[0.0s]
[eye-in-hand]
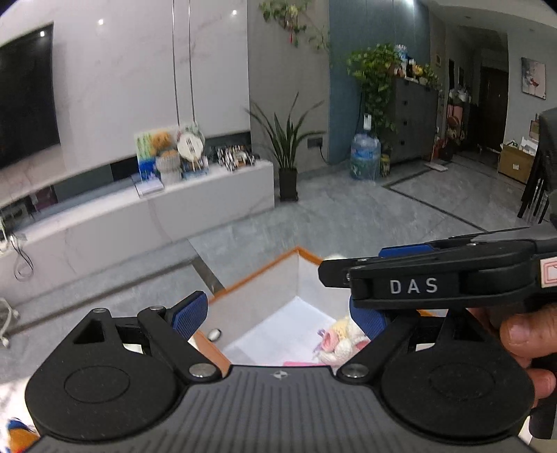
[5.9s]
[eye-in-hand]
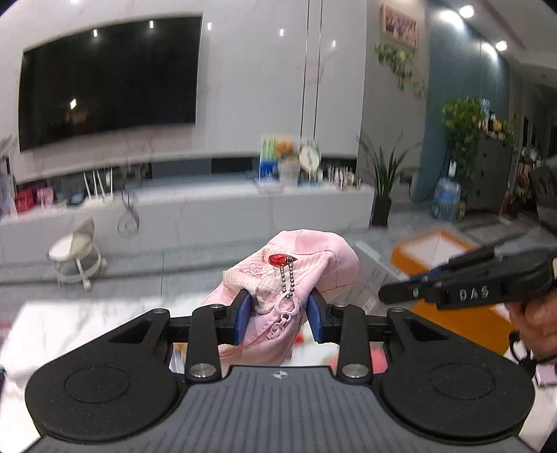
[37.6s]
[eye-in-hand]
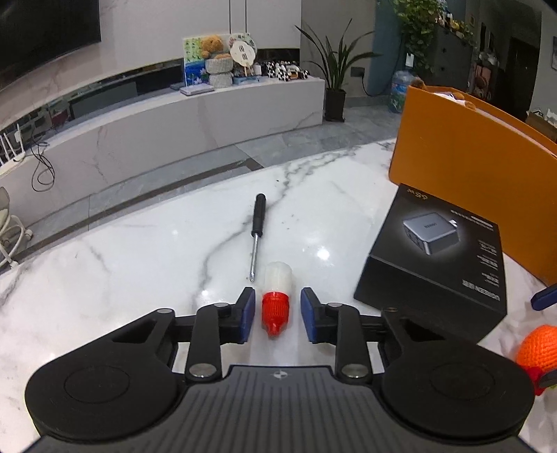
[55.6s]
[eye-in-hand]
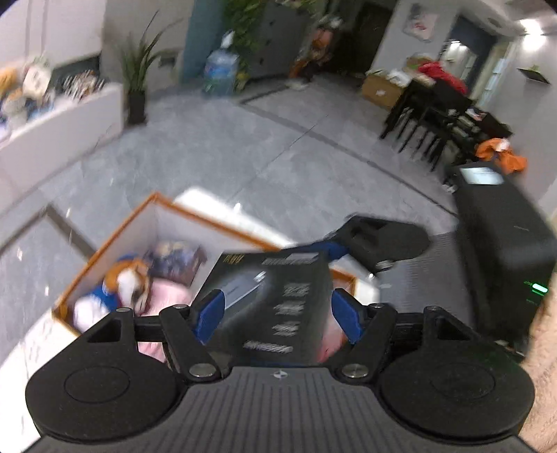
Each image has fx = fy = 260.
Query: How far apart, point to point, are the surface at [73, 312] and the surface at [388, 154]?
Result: 232 cm.
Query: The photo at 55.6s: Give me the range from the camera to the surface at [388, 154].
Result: 206 cm.
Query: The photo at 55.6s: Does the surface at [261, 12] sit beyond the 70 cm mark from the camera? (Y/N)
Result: Y.
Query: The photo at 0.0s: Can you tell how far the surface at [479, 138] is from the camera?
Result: 388 cm.
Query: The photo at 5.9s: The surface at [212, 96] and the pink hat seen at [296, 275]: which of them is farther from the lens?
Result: The surface at [212, 96].
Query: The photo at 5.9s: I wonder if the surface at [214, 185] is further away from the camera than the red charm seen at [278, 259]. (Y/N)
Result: Y.
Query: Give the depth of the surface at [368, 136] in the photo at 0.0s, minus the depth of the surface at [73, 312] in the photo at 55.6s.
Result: 185 cm.
